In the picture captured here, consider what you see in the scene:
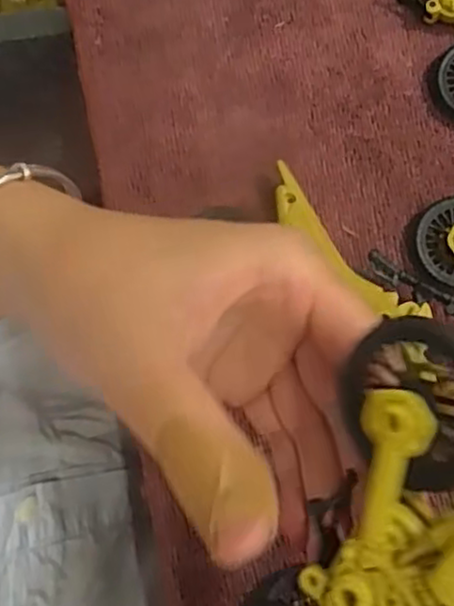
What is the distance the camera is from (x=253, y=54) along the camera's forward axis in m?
0.287

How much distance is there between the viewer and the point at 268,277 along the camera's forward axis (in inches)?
7.11

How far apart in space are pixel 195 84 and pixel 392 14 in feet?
0.311

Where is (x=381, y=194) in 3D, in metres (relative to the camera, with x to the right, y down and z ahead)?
(0.065, -0.046, 0.276)

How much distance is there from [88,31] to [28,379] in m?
0.175

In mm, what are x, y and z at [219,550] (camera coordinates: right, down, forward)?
(-1, 46, 140)

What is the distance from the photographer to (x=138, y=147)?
0.936 feet

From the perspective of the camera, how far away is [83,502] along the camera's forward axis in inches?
14.03

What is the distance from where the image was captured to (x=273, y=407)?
0.721 feet

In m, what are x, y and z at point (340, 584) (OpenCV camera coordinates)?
(0.026, 0.060, 0.159)

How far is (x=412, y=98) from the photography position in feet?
0.920

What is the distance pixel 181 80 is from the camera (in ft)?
0.942

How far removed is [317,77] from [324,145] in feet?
0.103

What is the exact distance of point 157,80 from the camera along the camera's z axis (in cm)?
28.8

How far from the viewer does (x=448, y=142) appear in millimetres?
277
